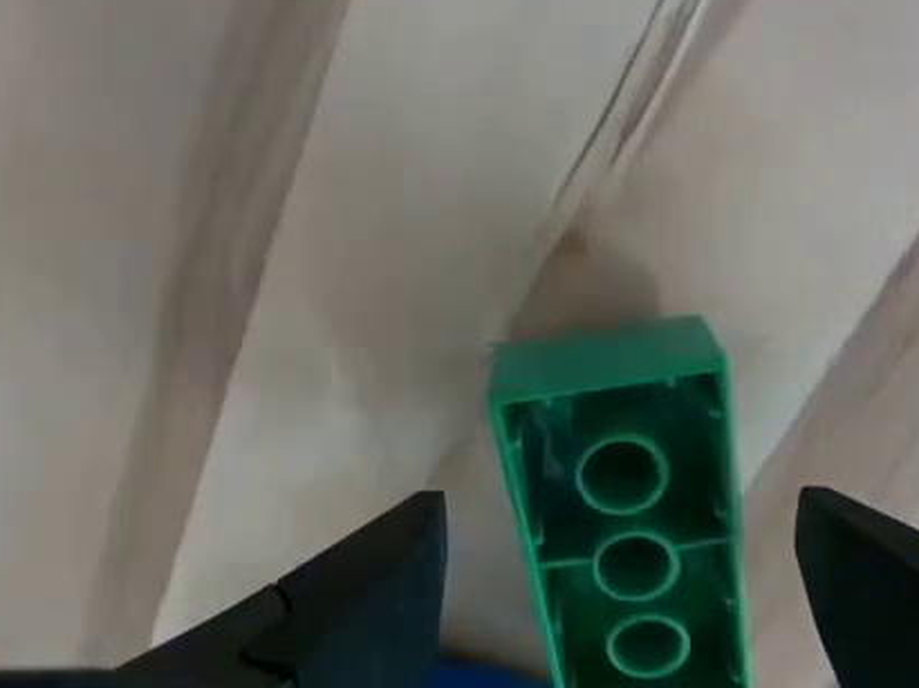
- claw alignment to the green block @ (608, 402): left by 0.4 centimeters and up by 1.9 centimeters
